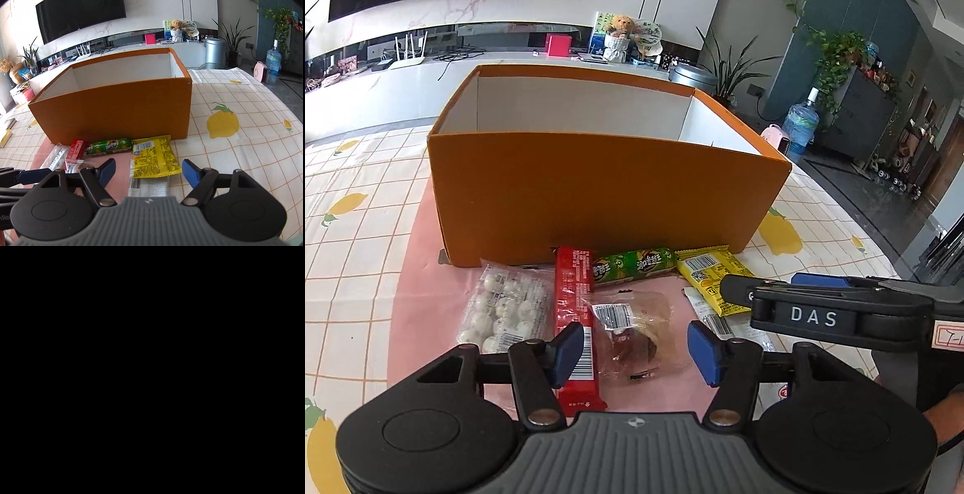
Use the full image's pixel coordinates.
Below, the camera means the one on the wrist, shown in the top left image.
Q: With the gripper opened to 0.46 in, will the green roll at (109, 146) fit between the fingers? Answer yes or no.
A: no
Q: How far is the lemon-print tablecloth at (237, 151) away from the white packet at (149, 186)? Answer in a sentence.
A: The lemon-print tablecloth at (237, 151) and the white packet at (149, 186) are 6.3 in apart.
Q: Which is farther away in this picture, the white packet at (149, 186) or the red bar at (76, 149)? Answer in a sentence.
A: Of the two, the white packet at (149, 186) and the red bar at (76, 149), the farther is the red bar.
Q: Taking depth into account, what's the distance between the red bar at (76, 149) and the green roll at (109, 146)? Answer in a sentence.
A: As the crow flies, the red bar at (76, 149) to the green roll at (109, 146) is 2.3 in.
